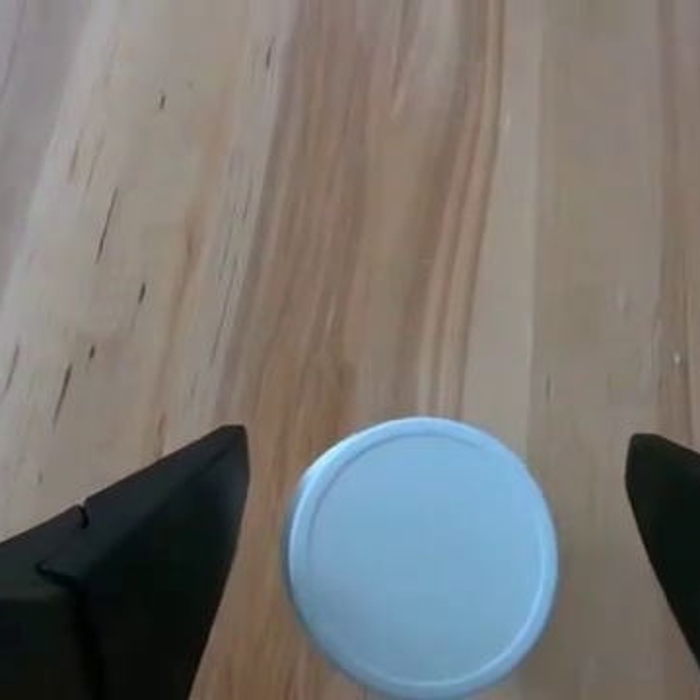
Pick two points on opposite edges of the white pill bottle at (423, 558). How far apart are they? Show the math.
Physical span ≈ 3.5 cm
Endpoints: (284, 558), (557, 558)
Apparent span = 557 - 284 = 273 px
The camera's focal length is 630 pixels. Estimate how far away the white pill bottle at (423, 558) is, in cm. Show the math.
Depth = focal length * physical span / apparent span = 630 * 3.5 / 273 = 8.1 cm
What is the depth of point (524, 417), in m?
0.16
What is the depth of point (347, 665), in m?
0.08
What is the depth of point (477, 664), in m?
0.08
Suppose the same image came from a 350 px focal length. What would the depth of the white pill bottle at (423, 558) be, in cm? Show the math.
Depth = focal length * physical span / apparent span = 350 * 3.5 / 273 = 4.5 cm
